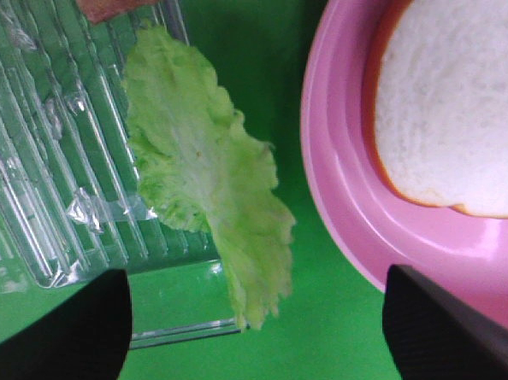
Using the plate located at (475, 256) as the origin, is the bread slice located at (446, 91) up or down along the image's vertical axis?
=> Up.
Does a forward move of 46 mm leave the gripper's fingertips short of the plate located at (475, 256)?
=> Yes.
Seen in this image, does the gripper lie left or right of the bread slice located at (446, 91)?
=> Left.
